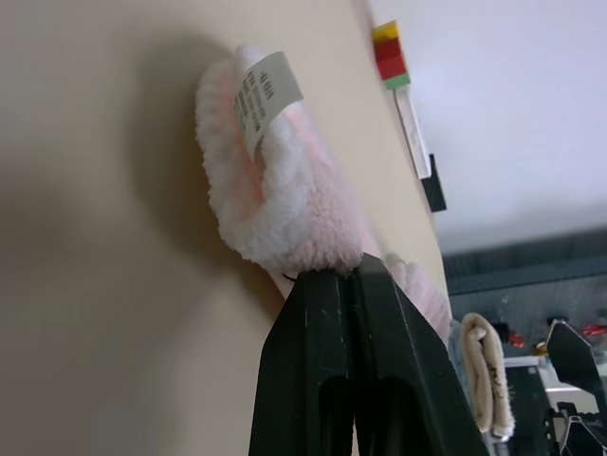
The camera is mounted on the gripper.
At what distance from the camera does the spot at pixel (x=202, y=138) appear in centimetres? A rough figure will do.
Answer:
The depth of the spot at pixel (x=202, y=138) is 9 cm.
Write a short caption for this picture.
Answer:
Black gripper holding a fluffy cloth
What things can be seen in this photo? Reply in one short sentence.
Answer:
A fluffy pink and white cloth with a white label, black gripper jaws, a pale tabletop, some small colored blocks and a folded beige cloth.
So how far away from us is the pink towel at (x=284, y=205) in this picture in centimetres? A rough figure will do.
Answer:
In camera coordinates, the pink towel at (x=284, y=205) has a depth of 7 cm.
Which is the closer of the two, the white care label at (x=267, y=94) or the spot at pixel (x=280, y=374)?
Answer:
Of the white care label at (x=267, y=94) and the spot at pixel (x=280, y=374), nearest the camera position is the spot at pixel (x=280, y=374).
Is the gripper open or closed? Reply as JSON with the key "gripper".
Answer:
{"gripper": "closed"}
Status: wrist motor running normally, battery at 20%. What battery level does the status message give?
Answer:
20%
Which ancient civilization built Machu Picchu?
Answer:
The Inca
